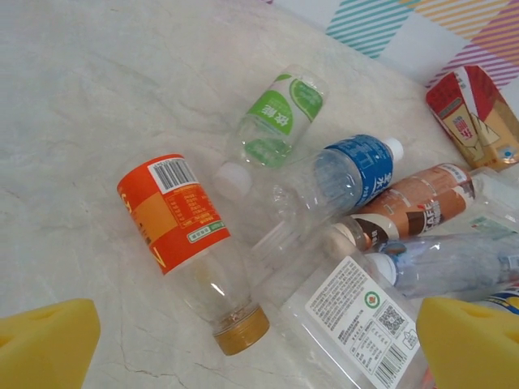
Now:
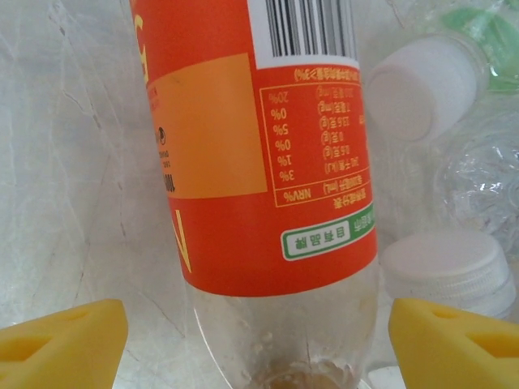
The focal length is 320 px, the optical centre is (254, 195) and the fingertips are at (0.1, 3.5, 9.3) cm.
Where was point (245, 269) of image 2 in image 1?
[180, 251]
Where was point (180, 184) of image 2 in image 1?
[152, 237]
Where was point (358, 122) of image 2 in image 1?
[201, 198]
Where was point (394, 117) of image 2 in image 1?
[229, 192]
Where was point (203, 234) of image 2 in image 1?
[164, 248]
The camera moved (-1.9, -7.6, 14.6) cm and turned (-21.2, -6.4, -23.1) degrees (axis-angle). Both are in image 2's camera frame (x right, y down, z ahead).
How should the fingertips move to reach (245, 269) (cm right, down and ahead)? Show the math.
Same point in image 1: (180, 251)
Lens distortion: small
Without the rotation = (180, 251) rotated by (21.2, 6.4, 23.1) degrees = (223, 108)
Shift in y = 108 - 269 = -161 px
Pixels from centre = 108 - 195 = -87 px
Depth = (focal length * move down - pixels from centre * move ahead) / shift = (320 * (-7.6) - (-87) * 14.6) / (-161) = (-2432 - (-1270.2)) / (-161) = -1161.8 / (-161) = 7.2 cm
Right of the camera = (x - centre x) * depth / focal length = (245 - 254) * 7.2 / 320 = -0.2 cm
Down from the camera = (y - centre y) * depth / focal length = (269 - 195) * 7.2 / 320 = 1.7 cm
From the fingertips = (right, down, depth) - fingertips = (-0.2, 1.7, 7.2) - (0.1, 3.5, 9.3) = (-0.3, -1.8, -2.1) cm
Between the fingers? no
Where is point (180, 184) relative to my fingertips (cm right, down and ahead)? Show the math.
Same point in image 1: (152, 237)
Lens distortion: small
Without the rotation = (152, 237) rotated by (21.2, 6.4, 23.1) degrees = (202, 83)
Shift in y = 83 - 184 = -101 px
Pixels from centre = 83 - 195 = -112 px
Depth = (focal length * move down - pixels from centre * move ahead) / shift = (320 * (-7.6) - (-112) * 14.6) / (-101) = (-2432 - (-1635.2)) / (-101) = -796.8 / (-101) = 7.9 cm
Right of the camera = (x - centre x) * depth / focal length = (180 - 254) * 7.9 / 320 = -1.8 cm
Down from the camera = (y - centre y) * depth / focal length = (184 - 195) * 7.9 / 320 = -0.3 cm
From the fingertips = (right, down, depth) - fingertips = (-1.8, -0.3, 7.9) - (0.1, 3.5, 9.3) = (-1.9, -3.8, -1.4) cm
Between the fingers? no
